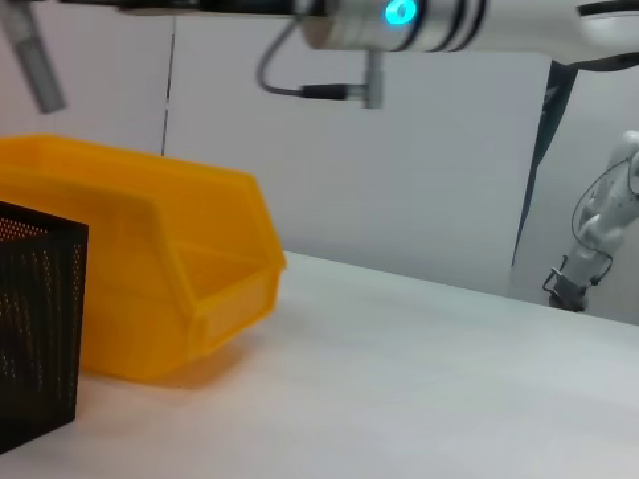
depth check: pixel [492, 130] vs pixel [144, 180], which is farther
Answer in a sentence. That would be pixel [492, 130].
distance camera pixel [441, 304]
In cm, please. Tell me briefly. 74.7 cm, roughly.
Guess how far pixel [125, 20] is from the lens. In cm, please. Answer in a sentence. It's about 78.4 cm away.
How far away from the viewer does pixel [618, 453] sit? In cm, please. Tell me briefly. 49.7 cm or so.
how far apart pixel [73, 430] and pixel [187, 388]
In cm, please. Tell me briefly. Just about 8.5 cm.
